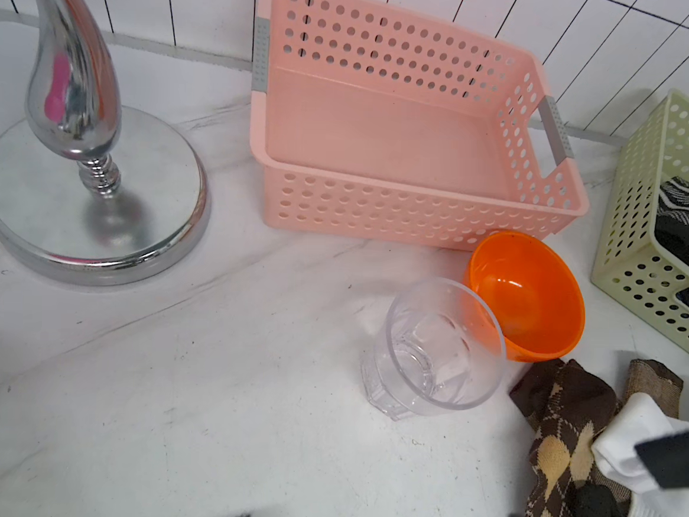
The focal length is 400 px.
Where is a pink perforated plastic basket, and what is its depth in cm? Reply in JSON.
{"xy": [391, 209], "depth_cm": 32.9}
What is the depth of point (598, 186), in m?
0.51
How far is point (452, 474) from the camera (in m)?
0.31
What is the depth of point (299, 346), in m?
0.31
